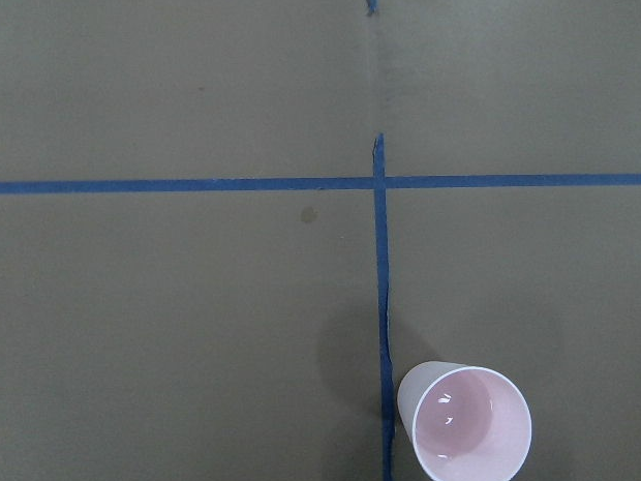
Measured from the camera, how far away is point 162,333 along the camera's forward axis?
0.372 metres

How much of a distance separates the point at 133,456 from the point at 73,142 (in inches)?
9.73

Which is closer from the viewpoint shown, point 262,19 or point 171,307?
point 171,307

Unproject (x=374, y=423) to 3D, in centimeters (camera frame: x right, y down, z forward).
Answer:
(4.3, 14.4, 37.7)

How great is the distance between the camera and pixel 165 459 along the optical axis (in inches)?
14.30

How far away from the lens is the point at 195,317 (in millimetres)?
375

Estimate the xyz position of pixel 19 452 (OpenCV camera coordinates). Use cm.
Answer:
(-22.4, 15.8, 35.5)

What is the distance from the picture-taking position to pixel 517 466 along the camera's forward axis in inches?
11.92

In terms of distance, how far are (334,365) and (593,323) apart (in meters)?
0.219

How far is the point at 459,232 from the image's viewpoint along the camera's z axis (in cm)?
39.7

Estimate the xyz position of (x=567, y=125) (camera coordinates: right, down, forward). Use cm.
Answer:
(21.2, -9.9, 41.4)

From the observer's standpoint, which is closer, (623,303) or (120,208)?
(120,208)

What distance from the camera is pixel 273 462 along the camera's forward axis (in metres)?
0.369

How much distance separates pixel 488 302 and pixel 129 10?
37.8 centimetres

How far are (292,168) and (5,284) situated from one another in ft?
0.779

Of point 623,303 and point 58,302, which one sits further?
point 623,303

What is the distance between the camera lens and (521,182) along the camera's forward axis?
40.5 centimetres

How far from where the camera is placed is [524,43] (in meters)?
0.418

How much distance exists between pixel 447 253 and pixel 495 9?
0.219 meters

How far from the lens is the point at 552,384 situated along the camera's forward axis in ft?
1.283

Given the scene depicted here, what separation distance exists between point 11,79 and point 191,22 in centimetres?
14.9
